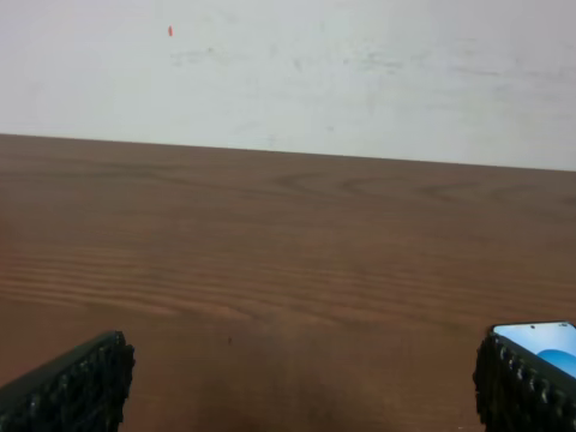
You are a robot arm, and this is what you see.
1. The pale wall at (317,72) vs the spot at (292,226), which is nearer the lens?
the spot at (292,226)
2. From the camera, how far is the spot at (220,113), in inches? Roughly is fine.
23 in
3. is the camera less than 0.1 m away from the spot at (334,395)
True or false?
false
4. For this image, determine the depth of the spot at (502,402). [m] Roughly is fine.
0.08 m
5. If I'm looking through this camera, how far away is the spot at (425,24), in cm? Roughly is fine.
51 cm
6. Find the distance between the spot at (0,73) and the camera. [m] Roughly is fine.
0.59 m
